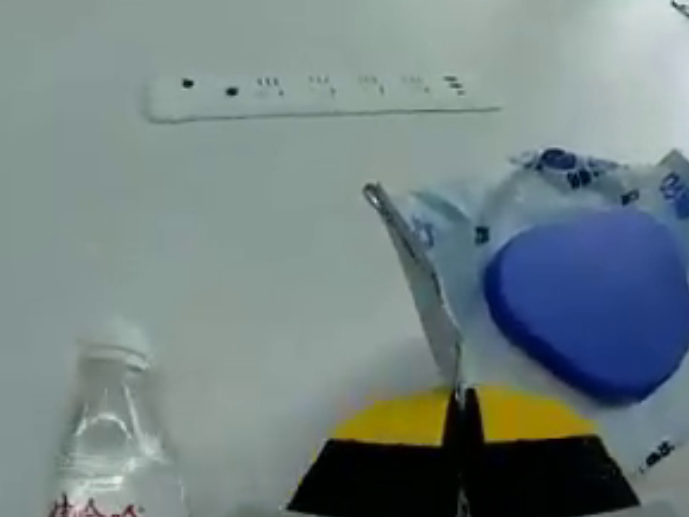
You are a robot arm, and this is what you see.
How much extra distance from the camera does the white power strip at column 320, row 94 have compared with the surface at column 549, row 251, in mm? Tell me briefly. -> Close to 209 millimetres.
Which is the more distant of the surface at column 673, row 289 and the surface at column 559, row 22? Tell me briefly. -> The surface at column 559, row 22.
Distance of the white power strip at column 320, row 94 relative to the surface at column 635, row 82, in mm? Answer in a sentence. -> My estimate is 449 millimetres.
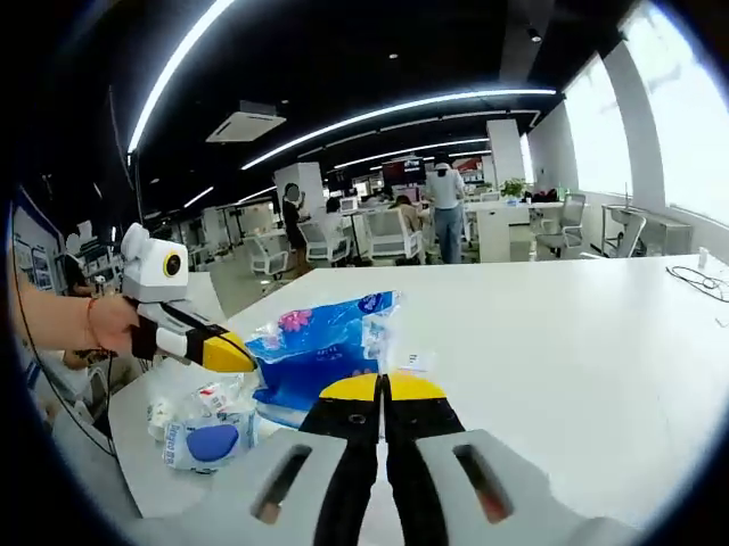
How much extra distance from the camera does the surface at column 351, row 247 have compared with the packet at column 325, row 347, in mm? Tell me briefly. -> Close to 3467 millimetres.
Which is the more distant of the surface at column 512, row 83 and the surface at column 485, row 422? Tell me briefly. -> The surface at column 512, row 83.
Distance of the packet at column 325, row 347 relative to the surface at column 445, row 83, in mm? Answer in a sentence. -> My estimate is 4247 millimetres.
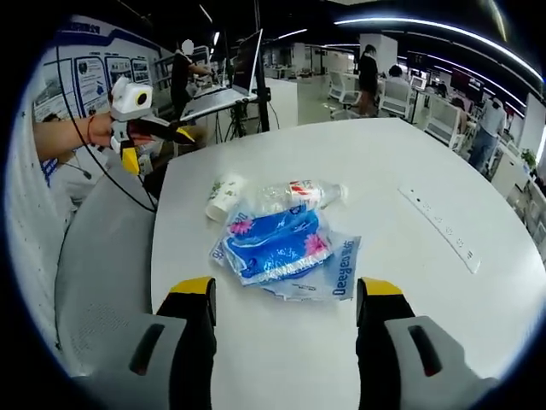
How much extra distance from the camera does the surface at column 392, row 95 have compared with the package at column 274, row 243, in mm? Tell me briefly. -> Close to 1798 millimetres.
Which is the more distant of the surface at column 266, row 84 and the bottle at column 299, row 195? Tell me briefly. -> The surface at column 266, row 84.
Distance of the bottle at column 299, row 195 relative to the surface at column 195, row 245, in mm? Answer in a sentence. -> My estimate is 211 millimetres.
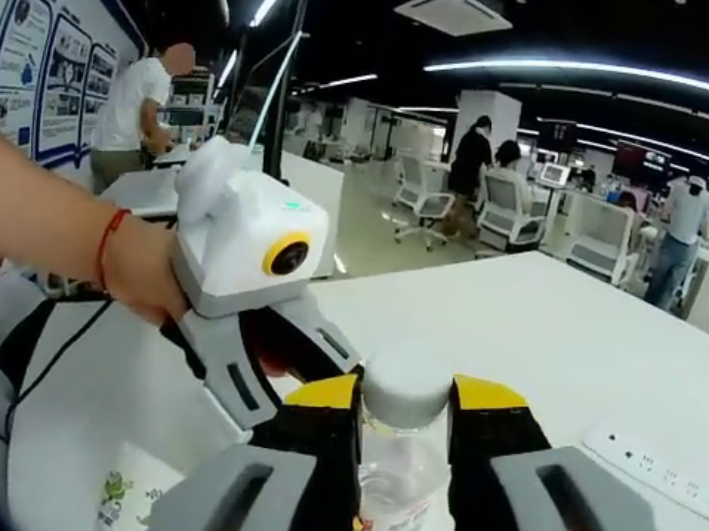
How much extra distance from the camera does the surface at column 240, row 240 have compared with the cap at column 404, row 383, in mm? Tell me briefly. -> Close to 24 millimetres.
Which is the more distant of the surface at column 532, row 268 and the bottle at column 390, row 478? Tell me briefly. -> The surface at column 532, row 268.
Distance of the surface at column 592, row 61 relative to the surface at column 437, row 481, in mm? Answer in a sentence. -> My estimate is 4638 millimetres.
